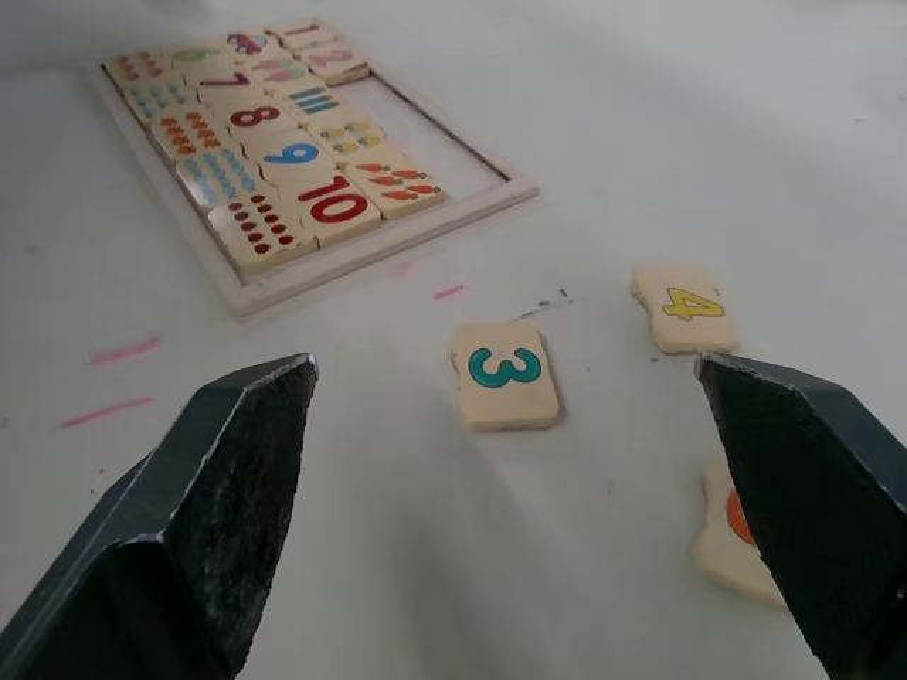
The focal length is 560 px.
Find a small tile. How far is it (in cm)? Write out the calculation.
Location: (508, 393)
Opposite edges: (459, 379), (550, 374)
Span in the image = sqrt((550 - 459)**2 + (379 - 374)**2) = 91 px
Actual span ~ 2.7 cm
Distance = focal length * actual span / span in the image = 560 * 2.7 / 91 = 16.6 cm
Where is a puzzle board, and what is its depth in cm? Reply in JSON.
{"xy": [301, 166], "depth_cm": 22.2}
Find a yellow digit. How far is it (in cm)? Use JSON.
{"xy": [688, 305], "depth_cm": 18.4}
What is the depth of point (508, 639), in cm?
11.9
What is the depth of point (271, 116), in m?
0.25
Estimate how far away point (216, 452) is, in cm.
6.5
